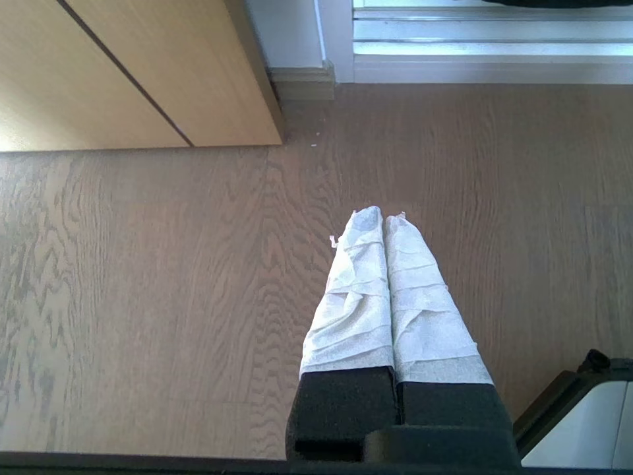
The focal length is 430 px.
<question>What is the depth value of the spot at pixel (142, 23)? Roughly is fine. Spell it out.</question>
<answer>Forty-five centimetres.</answer>
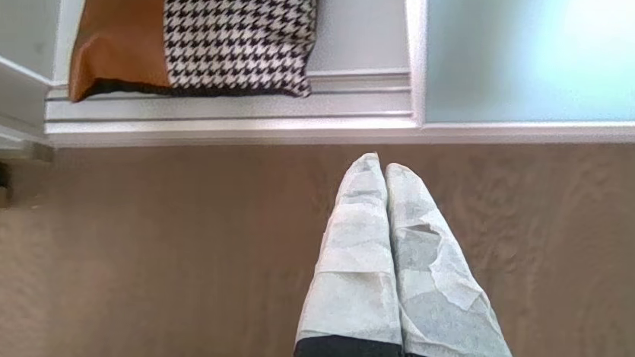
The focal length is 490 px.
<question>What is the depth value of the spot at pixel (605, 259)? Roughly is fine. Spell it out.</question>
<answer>Seventy-nine centimetres.</answer>
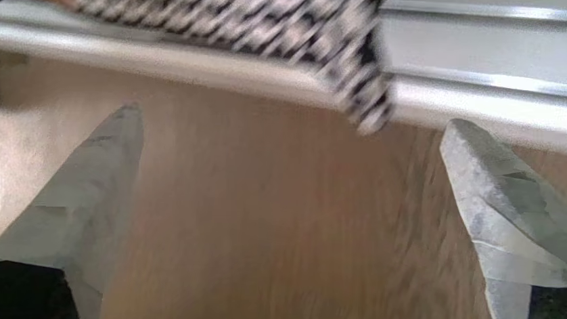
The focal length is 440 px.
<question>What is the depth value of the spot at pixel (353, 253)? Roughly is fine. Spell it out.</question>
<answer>Forty-four centimetres.</answer>
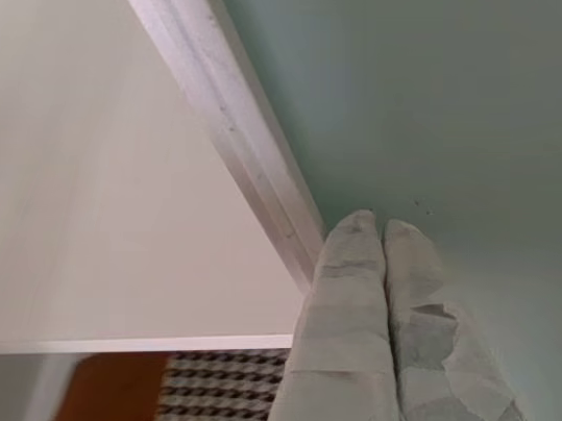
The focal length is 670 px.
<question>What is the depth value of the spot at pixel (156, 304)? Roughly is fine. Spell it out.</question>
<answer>Forty-one centimetres.</answer>
